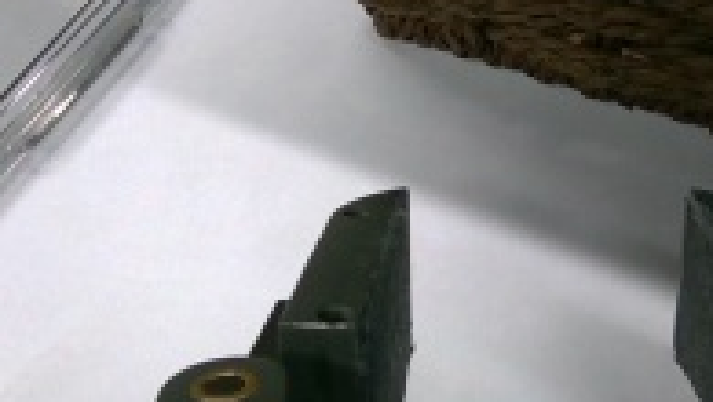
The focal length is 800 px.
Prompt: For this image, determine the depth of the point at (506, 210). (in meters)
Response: 0.144

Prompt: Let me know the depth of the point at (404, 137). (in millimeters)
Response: 159

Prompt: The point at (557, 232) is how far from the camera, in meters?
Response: 0.138

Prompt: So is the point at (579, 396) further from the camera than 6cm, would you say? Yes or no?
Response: Yes.

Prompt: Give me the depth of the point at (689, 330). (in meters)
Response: 0.094

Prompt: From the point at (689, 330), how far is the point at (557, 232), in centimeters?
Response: 4.6

